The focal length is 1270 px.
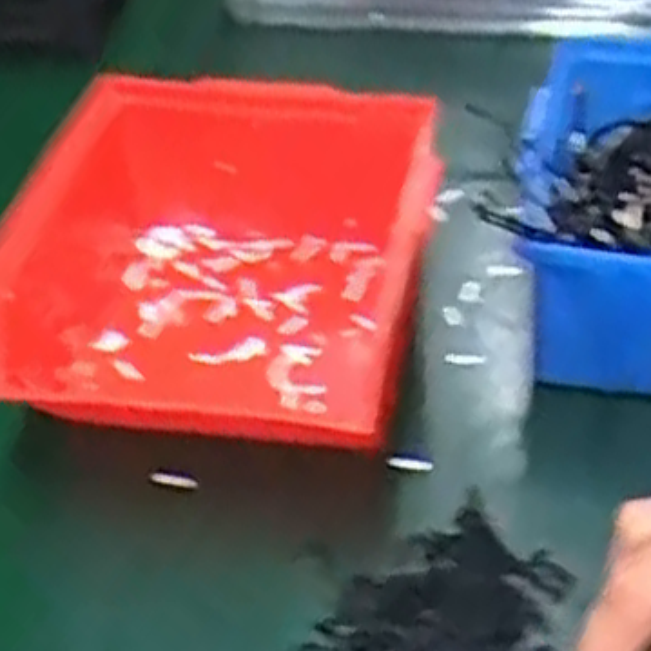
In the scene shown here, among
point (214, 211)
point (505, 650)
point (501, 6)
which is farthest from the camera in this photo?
point (501, 6)

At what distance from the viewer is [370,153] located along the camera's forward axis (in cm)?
45.2

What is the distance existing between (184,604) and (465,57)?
33.5cm

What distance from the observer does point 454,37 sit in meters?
0.610

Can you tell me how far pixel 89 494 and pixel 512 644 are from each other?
14.4 cm

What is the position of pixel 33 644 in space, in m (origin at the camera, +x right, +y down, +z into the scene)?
(-0.083, 0.092, 0.371)

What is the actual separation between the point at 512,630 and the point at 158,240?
0.721 ft

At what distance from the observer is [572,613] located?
1.176ft

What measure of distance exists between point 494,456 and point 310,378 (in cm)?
6.7

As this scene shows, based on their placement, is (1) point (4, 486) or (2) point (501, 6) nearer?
(1) point (4, 486)

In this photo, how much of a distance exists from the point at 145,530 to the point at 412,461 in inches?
3.37

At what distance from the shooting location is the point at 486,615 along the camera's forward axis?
0.359 metres

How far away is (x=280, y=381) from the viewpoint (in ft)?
1.419

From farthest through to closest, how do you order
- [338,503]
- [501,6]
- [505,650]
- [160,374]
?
[501,6] > [160,374] > [338,503] > [505,650]

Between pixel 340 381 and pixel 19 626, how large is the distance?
128 mm

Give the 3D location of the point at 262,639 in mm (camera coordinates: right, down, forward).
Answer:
(-18, 90, 366)

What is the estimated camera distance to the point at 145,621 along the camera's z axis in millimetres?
375

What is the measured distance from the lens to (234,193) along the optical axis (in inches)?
18.92

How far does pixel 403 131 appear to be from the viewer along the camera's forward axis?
17.36 inches

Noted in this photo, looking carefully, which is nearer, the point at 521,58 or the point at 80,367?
the point at 80,367

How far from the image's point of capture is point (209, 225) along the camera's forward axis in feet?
1.619

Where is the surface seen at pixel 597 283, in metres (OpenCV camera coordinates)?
(0.083, -0.013, 0.383)
